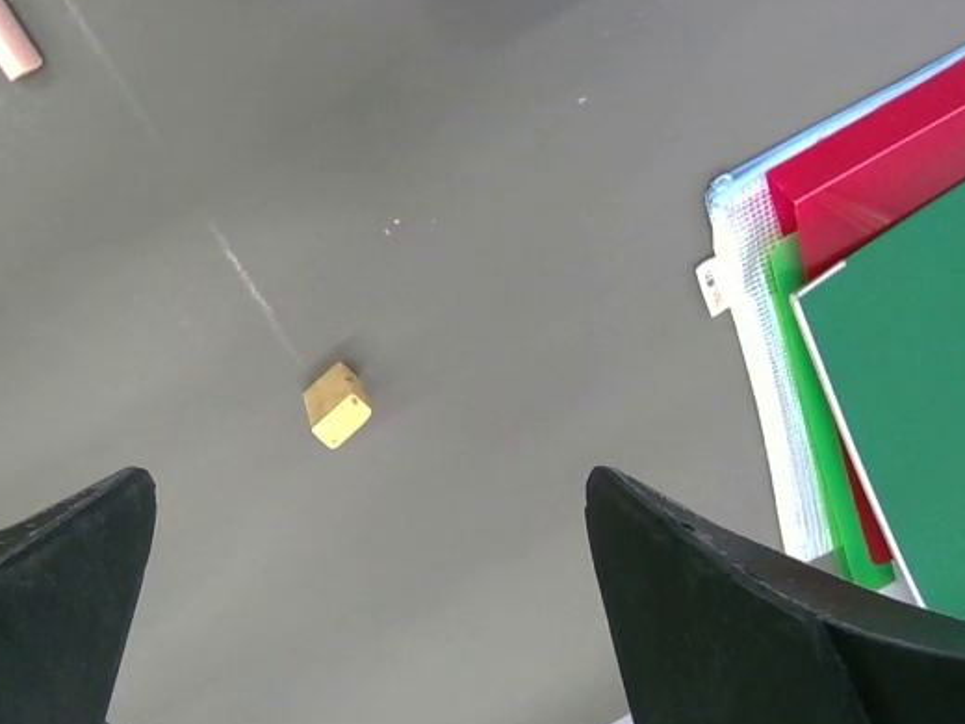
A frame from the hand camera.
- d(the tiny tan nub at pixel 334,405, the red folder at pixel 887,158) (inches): 9.7
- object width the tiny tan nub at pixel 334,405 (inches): 1.0
